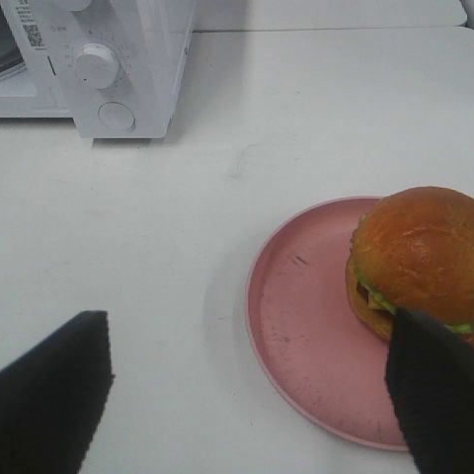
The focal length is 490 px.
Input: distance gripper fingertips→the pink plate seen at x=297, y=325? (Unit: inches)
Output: 10.6 inches
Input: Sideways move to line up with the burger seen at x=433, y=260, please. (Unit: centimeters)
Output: 11.7 centimeters right
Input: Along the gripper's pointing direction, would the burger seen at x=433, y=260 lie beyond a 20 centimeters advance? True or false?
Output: false
